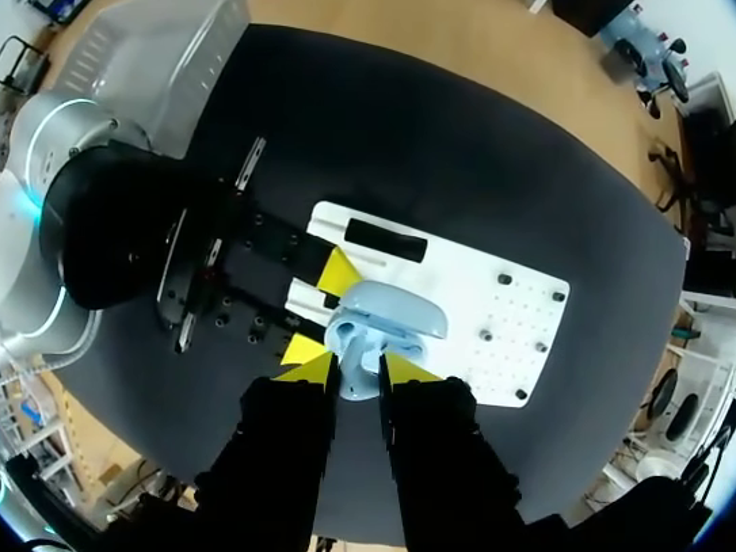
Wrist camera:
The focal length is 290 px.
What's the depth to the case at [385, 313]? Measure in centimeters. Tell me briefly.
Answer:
The camera sees the case at [385, 313] at a depth of 11.6 cm.
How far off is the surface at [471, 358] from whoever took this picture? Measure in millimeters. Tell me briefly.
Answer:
In this image, the depth of the surface at [471, 358] is roughly 279 mm.
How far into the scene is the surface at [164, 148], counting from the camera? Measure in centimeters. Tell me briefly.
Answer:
The surface at [164, 148] appears at a camera distance of 20.9 cm.
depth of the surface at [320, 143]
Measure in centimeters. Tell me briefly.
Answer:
Seen from the camera, the surface at [320, 143] lies at a depth of 25.6 cm.
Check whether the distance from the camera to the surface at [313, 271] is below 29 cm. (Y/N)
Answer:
Y.
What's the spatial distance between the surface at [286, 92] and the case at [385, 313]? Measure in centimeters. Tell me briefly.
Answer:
The surface at [286, 92] and the case at [385, 313] sit about 26.3 cm from each other.
